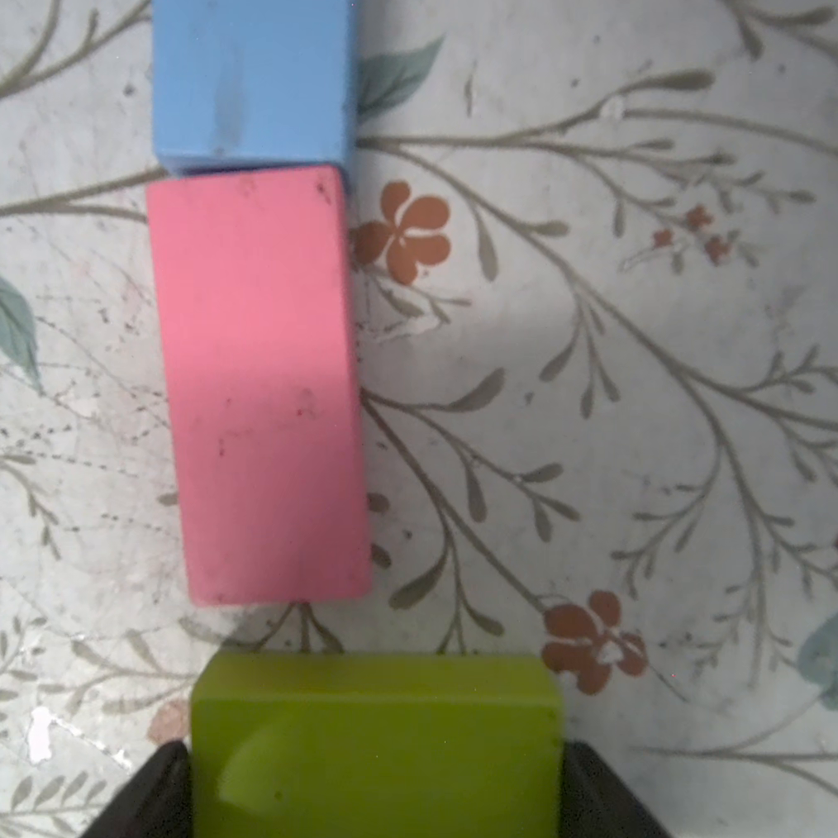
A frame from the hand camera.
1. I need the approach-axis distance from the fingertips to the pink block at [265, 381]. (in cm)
~1.6 cm
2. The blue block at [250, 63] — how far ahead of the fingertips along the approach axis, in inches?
~1.2 in
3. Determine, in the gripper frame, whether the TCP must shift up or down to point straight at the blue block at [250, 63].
Up
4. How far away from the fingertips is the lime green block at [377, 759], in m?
~0.008 m
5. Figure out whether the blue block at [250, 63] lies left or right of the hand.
Left
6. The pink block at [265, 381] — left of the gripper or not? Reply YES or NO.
YES
